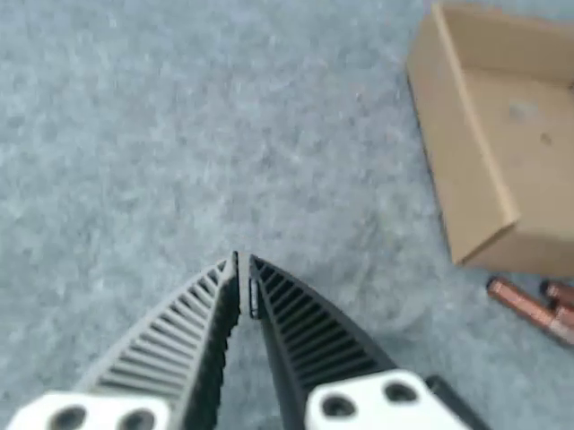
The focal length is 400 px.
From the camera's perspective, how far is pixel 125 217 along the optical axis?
0.187 meters

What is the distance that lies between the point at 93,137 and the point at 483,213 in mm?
192

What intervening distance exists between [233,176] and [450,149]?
0.358ft

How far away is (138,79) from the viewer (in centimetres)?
24.1

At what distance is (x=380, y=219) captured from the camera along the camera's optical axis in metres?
0.202

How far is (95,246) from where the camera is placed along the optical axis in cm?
17.7

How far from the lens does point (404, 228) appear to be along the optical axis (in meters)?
0.201

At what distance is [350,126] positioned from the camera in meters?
0.237

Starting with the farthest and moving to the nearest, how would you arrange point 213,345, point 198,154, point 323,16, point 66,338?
point 323,16 → point 198,154 → point 66,338 → point 213,345

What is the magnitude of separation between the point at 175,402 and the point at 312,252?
0.120 meters

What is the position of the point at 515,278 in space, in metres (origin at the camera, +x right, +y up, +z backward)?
(0.109, -0.029, -0.192)

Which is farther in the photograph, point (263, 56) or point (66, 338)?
point (263, 56)

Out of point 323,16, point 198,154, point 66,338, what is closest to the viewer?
point 66,338

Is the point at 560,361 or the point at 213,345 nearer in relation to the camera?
the point at 213,345

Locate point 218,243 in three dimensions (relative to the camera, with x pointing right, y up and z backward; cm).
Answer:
(-3.1, -1.2, -18.4)

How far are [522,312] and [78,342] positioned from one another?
0.606 feet

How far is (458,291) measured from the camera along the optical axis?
0.185 meters

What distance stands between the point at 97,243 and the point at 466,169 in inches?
6.60

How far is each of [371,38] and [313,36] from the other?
0.139ft

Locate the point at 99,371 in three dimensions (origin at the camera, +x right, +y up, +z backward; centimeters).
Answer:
(-3.8, -3.1, -8.2)

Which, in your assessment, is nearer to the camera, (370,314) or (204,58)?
(370,314)

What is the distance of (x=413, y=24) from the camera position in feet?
1.004

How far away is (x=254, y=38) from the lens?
0.274 meters
